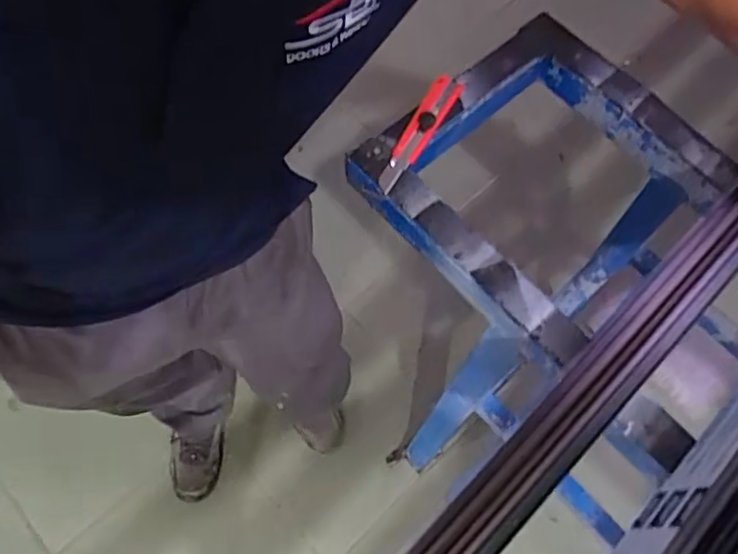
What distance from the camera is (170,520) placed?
137.2 centimetres

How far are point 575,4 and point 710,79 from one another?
1.453 ft

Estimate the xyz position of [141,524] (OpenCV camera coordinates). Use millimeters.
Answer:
(-495, 539, 1359)

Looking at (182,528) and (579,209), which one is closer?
(182,528)

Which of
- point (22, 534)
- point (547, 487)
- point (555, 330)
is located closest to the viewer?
point (547, 487)

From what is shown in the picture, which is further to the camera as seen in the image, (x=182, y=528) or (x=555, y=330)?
(x=182, y=528)

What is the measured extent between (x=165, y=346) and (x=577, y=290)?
0.607 metres

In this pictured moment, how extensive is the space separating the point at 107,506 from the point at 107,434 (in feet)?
0.517

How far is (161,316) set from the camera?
680mm

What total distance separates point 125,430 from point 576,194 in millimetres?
1261

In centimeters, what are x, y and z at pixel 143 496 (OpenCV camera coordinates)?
(-50.1, 48.8, 138.5)

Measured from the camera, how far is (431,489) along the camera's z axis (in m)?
1.316

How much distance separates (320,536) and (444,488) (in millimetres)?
283

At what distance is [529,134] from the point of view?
68.63 inches

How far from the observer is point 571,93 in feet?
2.691

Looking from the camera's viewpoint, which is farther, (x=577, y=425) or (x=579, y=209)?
(x=579, y=209)

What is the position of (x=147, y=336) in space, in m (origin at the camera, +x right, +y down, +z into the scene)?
(-0.241, 0.064, 0.676)

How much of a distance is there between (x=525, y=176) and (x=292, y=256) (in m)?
1.183

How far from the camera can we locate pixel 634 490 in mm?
1231

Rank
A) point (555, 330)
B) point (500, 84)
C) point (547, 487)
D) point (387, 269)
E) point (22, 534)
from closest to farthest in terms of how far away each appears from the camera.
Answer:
point (547, 487), point (555, 330), point (500, 84), point (22, 534), point (387, 269)

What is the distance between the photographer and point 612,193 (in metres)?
1.564

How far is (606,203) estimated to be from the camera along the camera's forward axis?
5.156 ft

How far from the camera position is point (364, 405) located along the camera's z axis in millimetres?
1446
